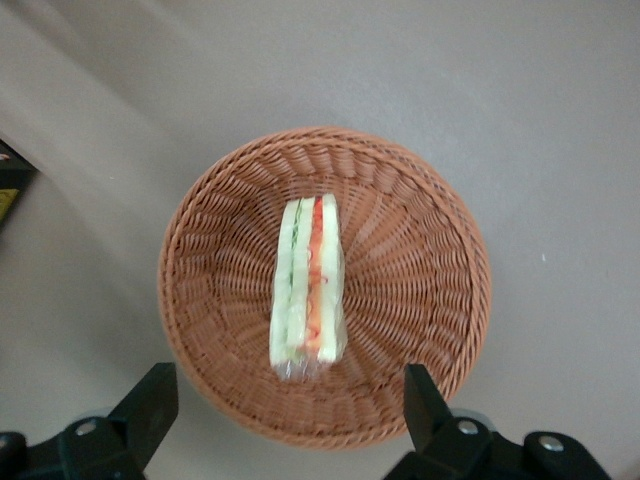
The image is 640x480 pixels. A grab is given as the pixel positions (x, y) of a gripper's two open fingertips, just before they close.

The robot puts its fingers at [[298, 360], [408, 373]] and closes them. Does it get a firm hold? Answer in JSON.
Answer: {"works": false, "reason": "finger_hits_object"}

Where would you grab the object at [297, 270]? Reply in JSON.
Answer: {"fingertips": [[256, 316], [357, 308]]}

